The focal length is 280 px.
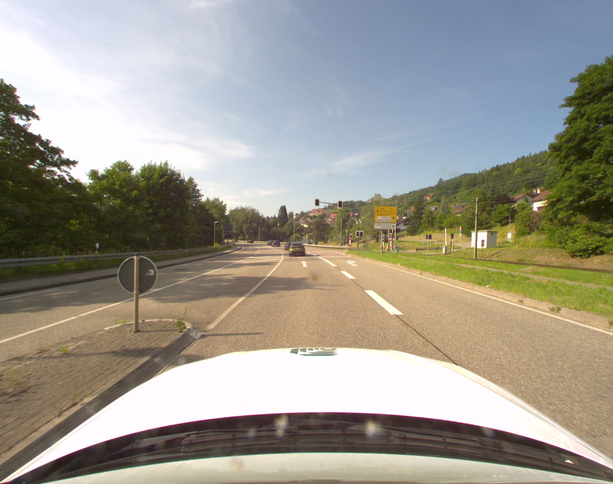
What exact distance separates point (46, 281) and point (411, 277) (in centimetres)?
1449

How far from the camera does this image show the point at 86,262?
14472 mm

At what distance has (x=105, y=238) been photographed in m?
21.2

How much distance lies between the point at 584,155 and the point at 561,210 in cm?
911

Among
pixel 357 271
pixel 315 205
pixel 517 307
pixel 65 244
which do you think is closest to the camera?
pixel 517 307

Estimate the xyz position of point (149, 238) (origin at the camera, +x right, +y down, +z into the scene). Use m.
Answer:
(-17.14, -0.42, 31.08)

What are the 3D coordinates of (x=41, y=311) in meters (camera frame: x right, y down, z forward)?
(-6.09, 1.58, 6.61)

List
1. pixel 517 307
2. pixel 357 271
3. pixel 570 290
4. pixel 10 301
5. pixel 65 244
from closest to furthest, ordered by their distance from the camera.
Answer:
pixel 517 307
pixel 570 290
pixel 10 301
pixel 357 271
pixel 65 244

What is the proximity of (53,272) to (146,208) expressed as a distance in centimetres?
2036

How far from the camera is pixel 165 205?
3174cm

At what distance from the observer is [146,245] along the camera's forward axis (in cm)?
2591

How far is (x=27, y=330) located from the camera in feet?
16.7

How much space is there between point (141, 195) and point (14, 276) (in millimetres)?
16731

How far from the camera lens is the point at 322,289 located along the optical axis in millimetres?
8950

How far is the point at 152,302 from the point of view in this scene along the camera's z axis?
7422 millimetres

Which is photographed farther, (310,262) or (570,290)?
(310,262)

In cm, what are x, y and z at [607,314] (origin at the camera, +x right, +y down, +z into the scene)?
(545, 130, 509)

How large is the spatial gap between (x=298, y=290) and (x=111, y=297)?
538cm

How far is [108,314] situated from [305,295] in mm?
4669

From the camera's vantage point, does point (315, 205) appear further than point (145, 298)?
Yes

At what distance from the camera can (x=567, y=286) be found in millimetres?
7729

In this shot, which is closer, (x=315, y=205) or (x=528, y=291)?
(x=528, y=291)

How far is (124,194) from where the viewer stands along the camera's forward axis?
26424 millimetres
